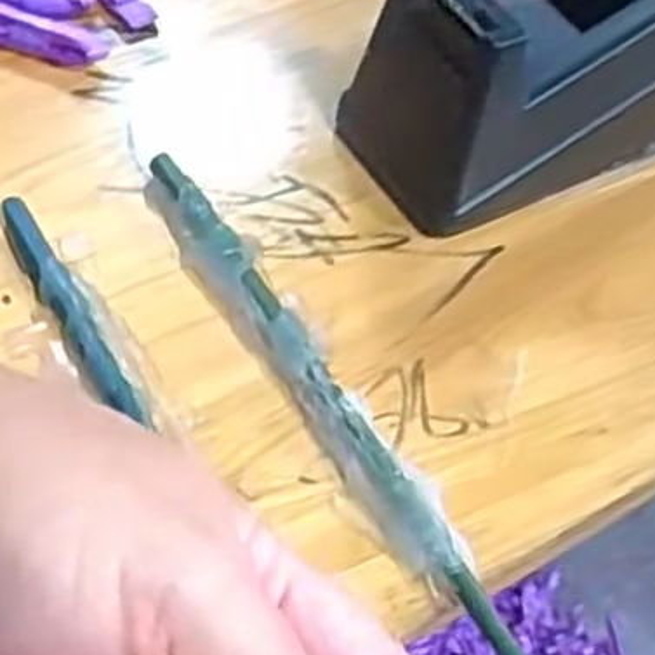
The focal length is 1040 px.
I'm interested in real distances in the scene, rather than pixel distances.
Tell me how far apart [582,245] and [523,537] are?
0.102m

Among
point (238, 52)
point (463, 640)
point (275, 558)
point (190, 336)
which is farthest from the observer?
point (463, 640)

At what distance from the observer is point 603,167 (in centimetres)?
33.8

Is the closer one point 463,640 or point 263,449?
point 263,449

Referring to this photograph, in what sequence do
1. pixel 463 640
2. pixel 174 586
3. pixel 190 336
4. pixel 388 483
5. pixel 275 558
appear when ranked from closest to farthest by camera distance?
pixel 174 586, pixel 275 558, pixel 388 483, pixel 190 336, pixel 463 640

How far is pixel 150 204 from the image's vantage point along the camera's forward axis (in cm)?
31.2

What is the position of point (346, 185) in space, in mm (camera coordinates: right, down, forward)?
(6, -44, 329)

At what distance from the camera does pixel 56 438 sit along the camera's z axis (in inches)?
6.58

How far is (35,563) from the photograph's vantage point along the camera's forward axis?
15.7 cm

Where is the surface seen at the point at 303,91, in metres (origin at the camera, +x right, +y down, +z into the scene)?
(-0.008, -0.079, 0.352)

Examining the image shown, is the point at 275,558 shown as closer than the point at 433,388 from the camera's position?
Yes

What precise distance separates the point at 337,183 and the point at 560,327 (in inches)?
3.21

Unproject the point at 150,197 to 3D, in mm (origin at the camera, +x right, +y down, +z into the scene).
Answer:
(-53, -39, 312)

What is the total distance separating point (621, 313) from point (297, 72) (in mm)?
134

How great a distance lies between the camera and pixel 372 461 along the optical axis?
266 mm

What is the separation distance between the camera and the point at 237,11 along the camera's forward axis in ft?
1.225

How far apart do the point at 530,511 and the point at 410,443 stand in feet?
0.115

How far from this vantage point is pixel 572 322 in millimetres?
310

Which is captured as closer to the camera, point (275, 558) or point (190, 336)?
point (275, 558)

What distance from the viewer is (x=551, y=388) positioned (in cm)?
29.5

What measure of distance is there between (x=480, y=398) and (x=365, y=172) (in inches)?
3.36

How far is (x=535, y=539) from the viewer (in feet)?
0.885
